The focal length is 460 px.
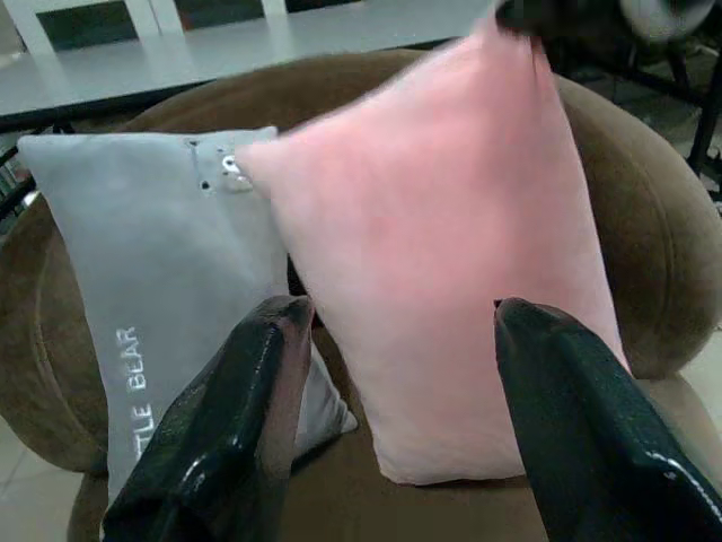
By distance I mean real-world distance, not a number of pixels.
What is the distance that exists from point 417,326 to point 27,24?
1.392 meters

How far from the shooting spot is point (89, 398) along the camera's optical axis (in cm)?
49.7

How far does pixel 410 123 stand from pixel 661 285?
370mm

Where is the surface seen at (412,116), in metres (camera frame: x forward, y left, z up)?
(0.335, -0.034, 0.112)

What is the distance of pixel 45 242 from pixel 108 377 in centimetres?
18.6

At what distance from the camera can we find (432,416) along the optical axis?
41.0cm

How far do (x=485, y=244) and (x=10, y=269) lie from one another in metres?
0.518

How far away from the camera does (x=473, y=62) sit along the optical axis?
0.312m

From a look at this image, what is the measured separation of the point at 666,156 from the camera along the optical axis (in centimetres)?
54.2

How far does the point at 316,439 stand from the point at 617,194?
44.5 centimetres

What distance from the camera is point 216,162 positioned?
0.513m

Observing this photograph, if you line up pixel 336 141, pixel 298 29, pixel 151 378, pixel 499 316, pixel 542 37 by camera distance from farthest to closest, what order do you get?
pixel 298 29, pixel 151 378, pixel 336 141, pixel 542 37, pixel 499 316

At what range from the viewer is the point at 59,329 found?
1.618ft

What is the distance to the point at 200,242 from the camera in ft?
1.569

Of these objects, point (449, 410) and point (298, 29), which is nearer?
point (449, 410)

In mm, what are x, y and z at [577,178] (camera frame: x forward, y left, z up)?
(332, -152, 67)

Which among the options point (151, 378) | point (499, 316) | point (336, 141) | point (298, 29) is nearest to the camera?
point (499, 316)

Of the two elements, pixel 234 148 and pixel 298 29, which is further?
pixel 298 29

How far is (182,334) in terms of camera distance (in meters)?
0.459

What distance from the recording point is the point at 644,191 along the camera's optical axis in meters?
0.524

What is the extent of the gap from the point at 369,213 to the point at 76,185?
1.073 feet

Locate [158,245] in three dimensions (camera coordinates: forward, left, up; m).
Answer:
(0.467, 0.211, 0.027)

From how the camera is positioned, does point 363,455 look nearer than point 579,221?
No
